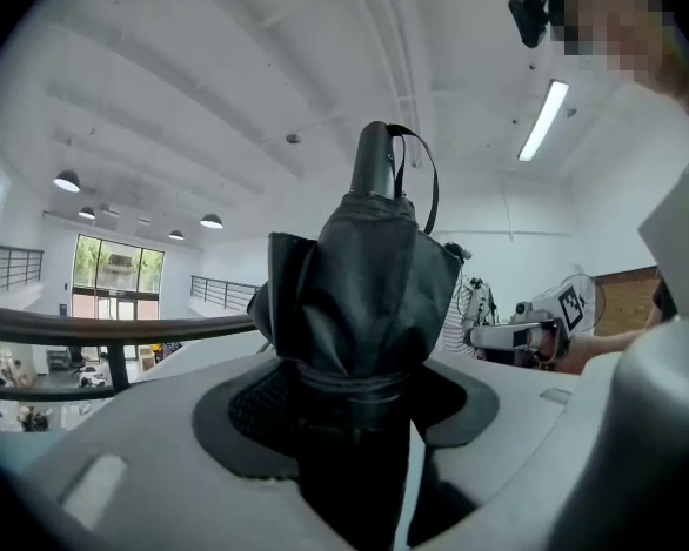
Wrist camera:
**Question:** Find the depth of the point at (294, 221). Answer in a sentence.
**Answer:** It's roughly 3.98 m from the lens.

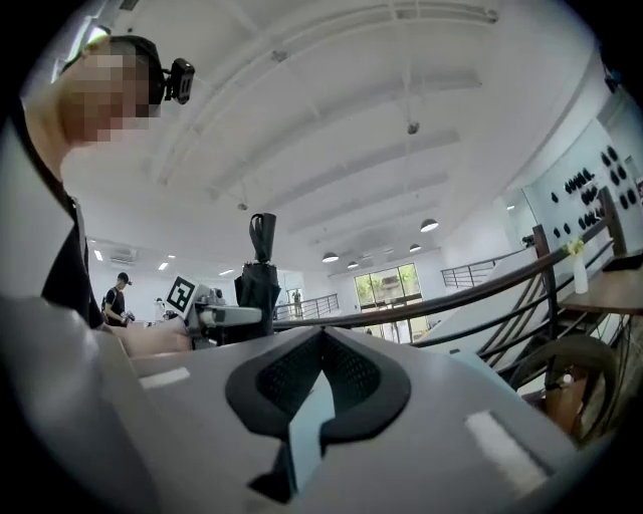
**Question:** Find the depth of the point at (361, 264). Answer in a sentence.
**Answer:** It's roughly 7.32 m from the lens.

